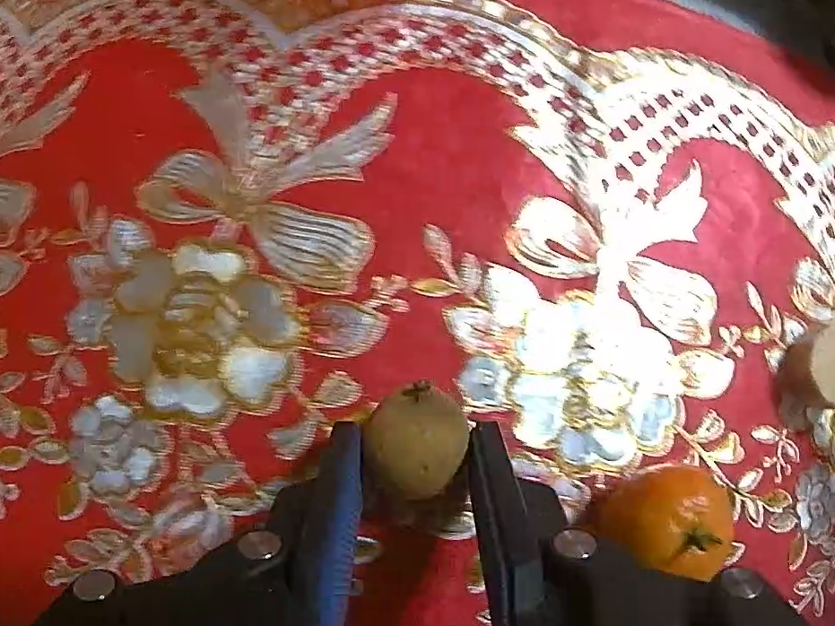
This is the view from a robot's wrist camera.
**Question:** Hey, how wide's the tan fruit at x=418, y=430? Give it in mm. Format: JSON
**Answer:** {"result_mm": 21}

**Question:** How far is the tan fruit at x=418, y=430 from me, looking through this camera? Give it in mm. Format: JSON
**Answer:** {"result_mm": 111}

